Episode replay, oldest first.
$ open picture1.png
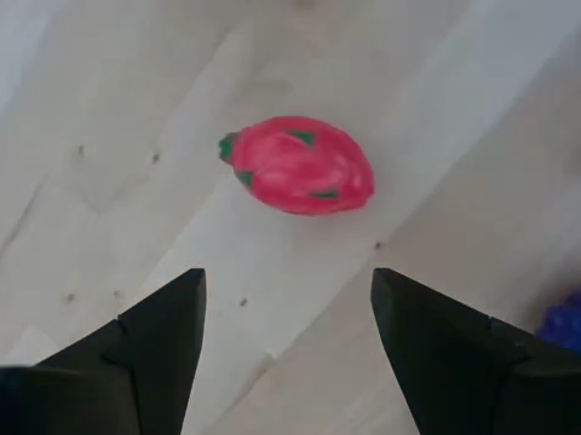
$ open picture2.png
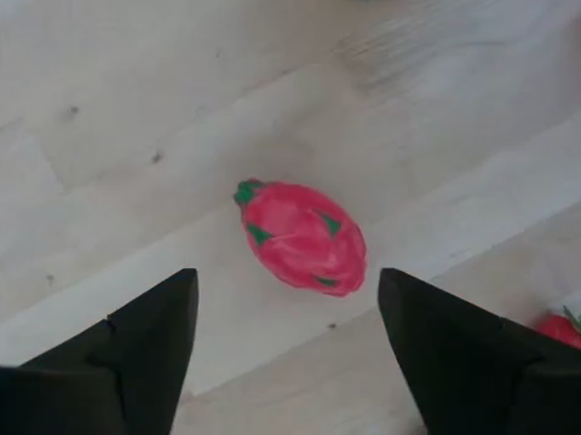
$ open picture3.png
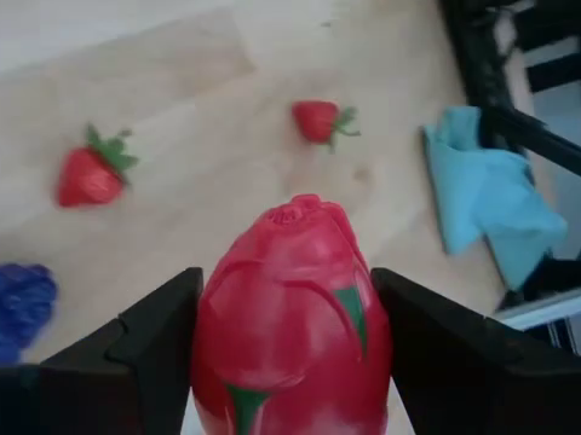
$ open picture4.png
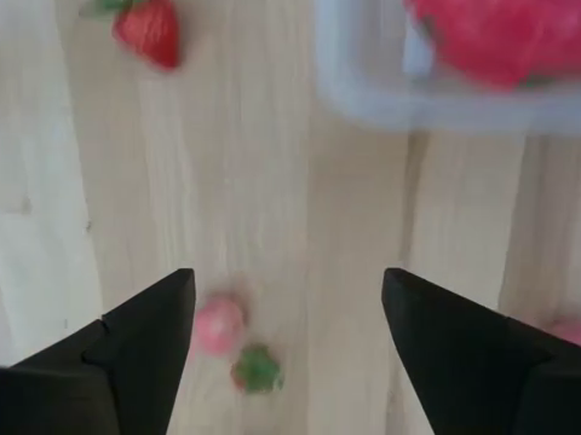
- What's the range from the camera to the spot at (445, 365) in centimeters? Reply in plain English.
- The depth is 8.0cm.
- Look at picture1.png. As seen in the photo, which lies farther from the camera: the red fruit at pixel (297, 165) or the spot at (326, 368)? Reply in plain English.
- The spot at (326, 368) is further away.
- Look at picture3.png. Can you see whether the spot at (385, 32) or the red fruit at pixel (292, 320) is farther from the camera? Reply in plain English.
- Looks like the spot at (385, 32).
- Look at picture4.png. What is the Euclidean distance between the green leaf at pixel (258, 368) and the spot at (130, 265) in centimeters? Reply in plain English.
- They're about 10.3cm apart.
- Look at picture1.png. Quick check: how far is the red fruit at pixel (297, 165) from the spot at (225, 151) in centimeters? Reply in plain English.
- I'd say 4.1cm.
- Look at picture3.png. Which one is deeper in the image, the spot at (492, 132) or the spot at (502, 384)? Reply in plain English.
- I think the spot at (492, 132).
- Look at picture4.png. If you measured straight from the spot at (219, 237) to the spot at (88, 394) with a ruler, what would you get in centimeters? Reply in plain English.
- Close to 17.2cm.
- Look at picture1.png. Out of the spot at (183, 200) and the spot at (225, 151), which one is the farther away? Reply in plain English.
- My answer is the spot at (183, 200).
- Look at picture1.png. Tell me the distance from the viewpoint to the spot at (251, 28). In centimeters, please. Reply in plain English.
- Roughly 21.3cm from the viewpoint.
